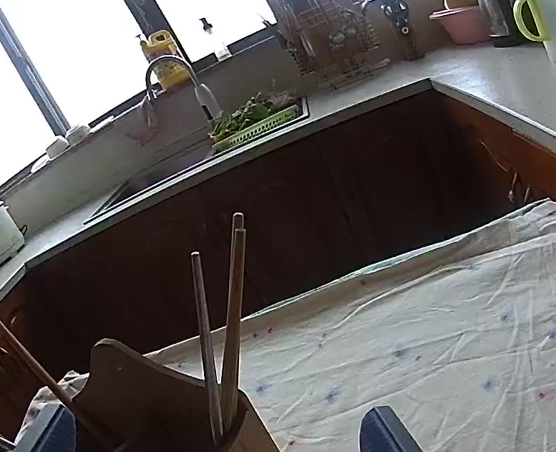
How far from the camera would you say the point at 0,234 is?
159.9 centimetres

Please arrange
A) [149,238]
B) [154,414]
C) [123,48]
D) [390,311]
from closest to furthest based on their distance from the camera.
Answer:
[154,414], [390,311], [149,238], [123,48]

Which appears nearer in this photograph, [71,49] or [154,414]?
[154,414]

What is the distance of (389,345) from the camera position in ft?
1.301

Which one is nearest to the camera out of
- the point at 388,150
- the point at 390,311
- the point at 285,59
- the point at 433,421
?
the point at 433,421

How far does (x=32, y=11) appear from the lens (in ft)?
5.623

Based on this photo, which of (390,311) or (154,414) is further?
(390,311)

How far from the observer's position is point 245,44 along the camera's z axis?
169.1 cm

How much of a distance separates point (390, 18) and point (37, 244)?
153.5 cm

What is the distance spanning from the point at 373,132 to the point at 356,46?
44.4 cm

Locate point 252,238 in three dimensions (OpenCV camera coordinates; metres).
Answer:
(-0.077, 0.036, 1.318)

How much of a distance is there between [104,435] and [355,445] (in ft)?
0.628

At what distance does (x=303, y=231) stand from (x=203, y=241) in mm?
300

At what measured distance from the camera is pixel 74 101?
1908 mm

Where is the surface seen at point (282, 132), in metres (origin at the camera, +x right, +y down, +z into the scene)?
(0.016, -0.254, 1.182)

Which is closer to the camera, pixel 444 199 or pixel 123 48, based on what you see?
pixel 444 199

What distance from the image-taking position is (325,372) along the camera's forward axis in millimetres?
400

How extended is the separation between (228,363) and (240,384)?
10.27 inches

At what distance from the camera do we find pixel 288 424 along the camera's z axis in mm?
358

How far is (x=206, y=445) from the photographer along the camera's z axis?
228mm

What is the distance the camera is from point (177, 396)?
223 millimetres

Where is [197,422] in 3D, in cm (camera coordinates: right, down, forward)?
(-4.3, 10.8, 22.4)

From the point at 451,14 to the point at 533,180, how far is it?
88.8cm
